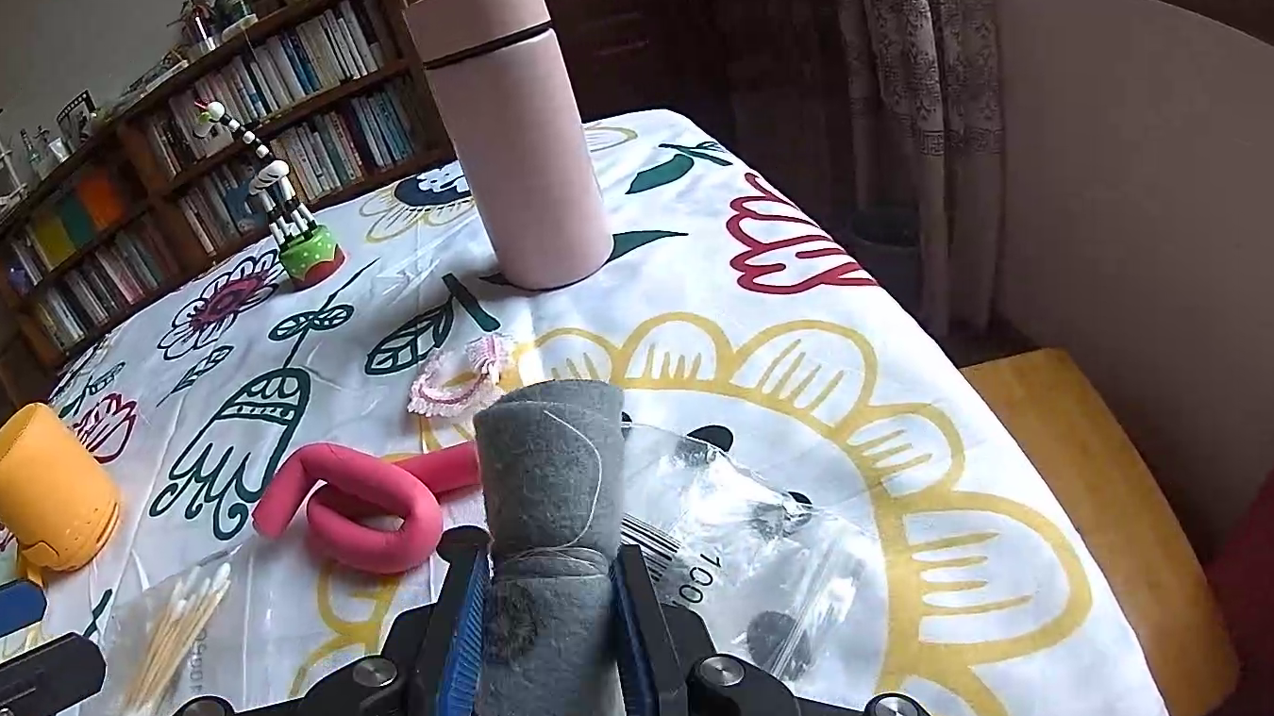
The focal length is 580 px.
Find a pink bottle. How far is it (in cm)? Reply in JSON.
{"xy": [483, 37], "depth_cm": 20.7}
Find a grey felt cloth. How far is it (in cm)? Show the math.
Position in the image: (551, 441)
Endpoints: (489, 590), (612, 590)
Size in the image = 612 - 489 = 123 px
True size: about 2.4 cm
Depth = focal length * true size / size in the image = 580 * 2.4 / 123 = 11.3 cm
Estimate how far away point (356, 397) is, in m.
0.27
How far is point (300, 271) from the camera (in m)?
0.40
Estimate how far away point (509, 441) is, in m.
0.12
